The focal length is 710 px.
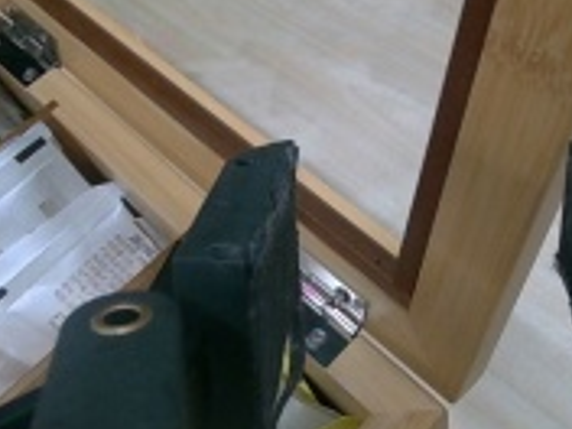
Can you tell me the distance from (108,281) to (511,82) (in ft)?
0.480

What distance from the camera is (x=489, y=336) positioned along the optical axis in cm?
14.5

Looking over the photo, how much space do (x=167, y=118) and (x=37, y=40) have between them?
7.2cm

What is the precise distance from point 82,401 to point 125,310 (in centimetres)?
1.4

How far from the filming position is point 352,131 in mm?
161

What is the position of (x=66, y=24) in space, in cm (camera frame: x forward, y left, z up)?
(22.2, 6.7, 5.9)

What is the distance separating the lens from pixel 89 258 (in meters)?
0.214

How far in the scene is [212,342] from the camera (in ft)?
0.244

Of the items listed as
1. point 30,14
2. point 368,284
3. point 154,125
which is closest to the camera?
point 368,284

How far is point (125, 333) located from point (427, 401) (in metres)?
0.106

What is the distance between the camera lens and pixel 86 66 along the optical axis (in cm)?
22.2

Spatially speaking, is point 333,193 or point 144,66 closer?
point 333,193

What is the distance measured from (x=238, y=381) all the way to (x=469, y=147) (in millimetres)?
62

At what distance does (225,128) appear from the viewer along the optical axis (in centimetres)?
18.8

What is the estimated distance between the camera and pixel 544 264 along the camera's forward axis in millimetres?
249

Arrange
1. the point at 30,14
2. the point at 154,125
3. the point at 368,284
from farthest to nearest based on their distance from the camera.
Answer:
the point at 30,14 → the point at 154,125 → the point at 368,284

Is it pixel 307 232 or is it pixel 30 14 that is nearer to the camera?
pixel 307 232

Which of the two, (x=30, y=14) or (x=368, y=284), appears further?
(x=30, y=14)

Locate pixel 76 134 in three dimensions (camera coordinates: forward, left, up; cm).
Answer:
(21.8, 6.2, 2.4)

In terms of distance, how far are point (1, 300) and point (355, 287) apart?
0.101 metres

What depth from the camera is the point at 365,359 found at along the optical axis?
0.552 ft

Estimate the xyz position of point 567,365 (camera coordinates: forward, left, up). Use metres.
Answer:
(0.230, -0.094, -0.050)

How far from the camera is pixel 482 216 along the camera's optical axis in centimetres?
12.4
